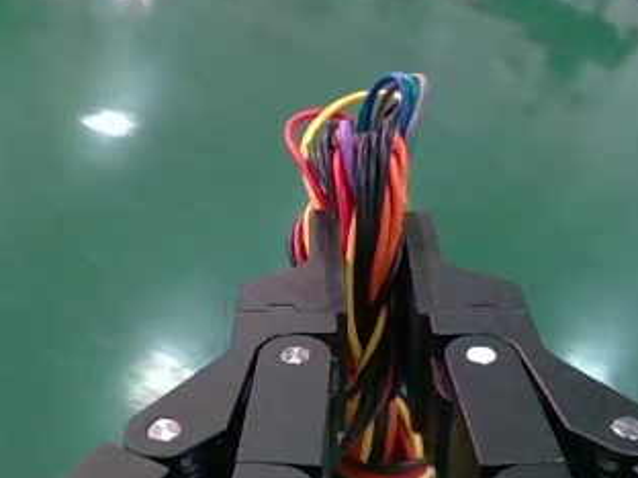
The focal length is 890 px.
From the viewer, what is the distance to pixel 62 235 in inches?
75.00

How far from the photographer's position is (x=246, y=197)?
220.4 centimetres

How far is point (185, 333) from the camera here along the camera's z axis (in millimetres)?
1783

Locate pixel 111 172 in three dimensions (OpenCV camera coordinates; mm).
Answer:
(-496, -159, 2126)

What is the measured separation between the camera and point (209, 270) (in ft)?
6.390

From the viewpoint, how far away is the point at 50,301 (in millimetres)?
1747

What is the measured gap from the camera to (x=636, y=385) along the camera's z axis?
6.754ft

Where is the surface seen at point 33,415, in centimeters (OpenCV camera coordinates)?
(-49.2, 30.5, 153.6)

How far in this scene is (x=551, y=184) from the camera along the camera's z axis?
2.689 metres

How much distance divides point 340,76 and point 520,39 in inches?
41.64

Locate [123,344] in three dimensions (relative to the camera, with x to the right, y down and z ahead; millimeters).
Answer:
(-377, 203, 1721)

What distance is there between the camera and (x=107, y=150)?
7.226ft

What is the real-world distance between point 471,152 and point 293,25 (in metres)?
0.799

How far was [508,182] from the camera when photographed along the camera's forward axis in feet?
8.642

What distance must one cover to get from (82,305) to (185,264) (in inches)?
10.26

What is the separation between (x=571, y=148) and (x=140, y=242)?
158.1 cm

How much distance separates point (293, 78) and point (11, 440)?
1575mm
